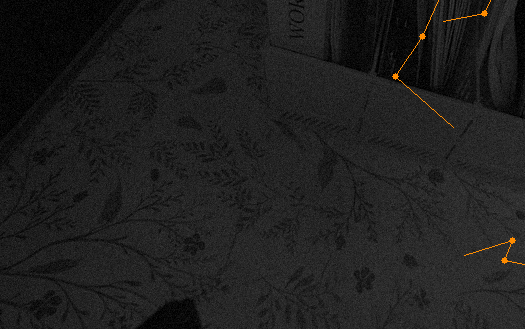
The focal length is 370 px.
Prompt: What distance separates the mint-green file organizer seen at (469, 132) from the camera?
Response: 252 mm

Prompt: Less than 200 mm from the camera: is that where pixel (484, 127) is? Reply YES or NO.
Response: NO

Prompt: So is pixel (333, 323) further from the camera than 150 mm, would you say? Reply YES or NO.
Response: YES

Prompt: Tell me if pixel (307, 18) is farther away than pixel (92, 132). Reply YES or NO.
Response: NO

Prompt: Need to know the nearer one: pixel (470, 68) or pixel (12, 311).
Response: pixel (470, 68)

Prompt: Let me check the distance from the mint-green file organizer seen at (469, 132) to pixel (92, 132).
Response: 304 mm

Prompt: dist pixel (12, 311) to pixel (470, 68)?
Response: 348 mm

